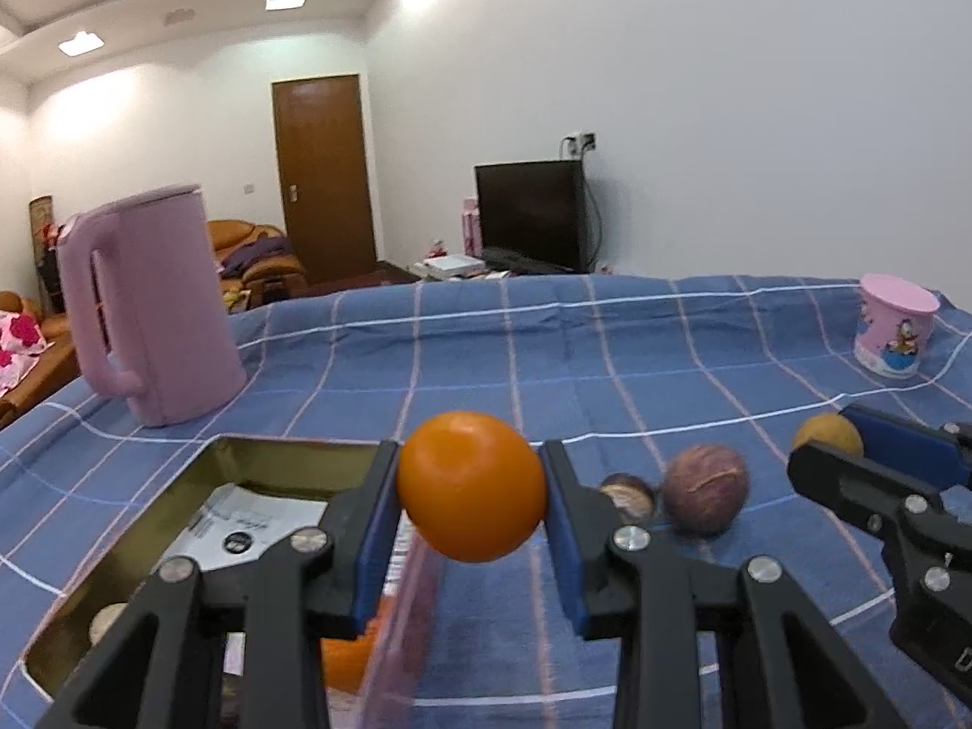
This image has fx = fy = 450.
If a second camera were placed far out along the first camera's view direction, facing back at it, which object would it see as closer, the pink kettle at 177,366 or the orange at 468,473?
The pink kettle.
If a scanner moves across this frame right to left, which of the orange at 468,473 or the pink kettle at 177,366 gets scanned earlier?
The orange.
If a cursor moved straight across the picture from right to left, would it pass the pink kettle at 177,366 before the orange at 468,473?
No.
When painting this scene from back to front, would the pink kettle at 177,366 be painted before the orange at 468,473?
Yes.
